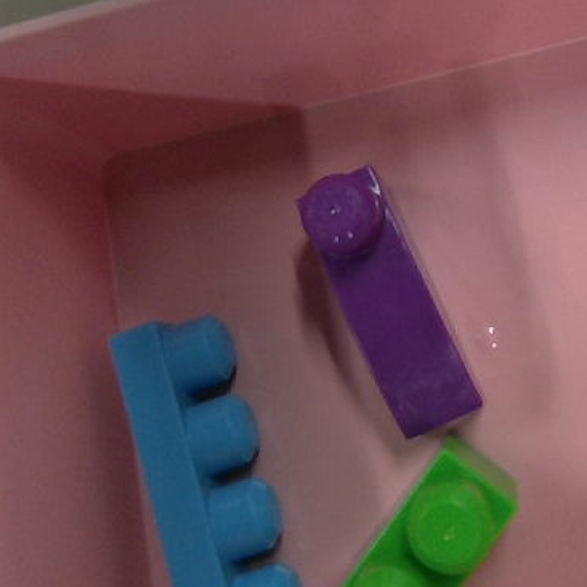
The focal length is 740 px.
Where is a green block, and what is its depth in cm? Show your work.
Pixel: (443, 530)
Edge pixels: (393, 519), (469, 573)
Apparent size = sqrt((469 - 393)^2 + (573 - 519)^2) = 93 px
Real size ≈ 3.3 cm
Depth = focal length * real size / apparent size = 740 * 3.3 / 93 = 26.3 cm
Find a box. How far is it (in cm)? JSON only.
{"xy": [113, 156], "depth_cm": 33.0}
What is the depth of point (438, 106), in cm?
30.8
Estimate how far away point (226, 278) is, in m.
0.313
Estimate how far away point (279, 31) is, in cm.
25.5
